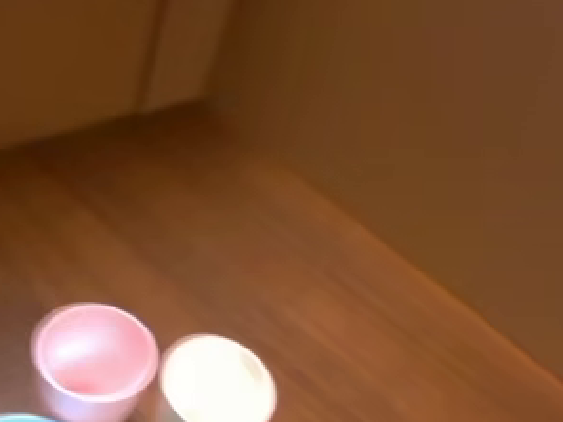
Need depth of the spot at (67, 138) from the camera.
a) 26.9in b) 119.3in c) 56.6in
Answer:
a
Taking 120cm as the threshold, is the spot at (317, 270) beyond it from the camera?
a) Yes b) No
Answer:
b
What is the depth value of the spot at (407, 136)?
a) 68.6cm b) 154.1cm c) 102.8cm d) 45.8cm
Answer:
a
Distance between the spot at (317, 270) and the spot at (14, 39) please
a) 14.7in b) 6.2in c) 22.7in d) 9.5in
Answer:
a
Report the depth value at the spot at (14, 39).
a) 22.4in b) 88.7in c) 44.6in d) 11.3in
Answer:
a
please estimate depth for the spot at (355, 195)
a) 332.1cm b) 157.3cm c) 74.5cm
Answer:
c
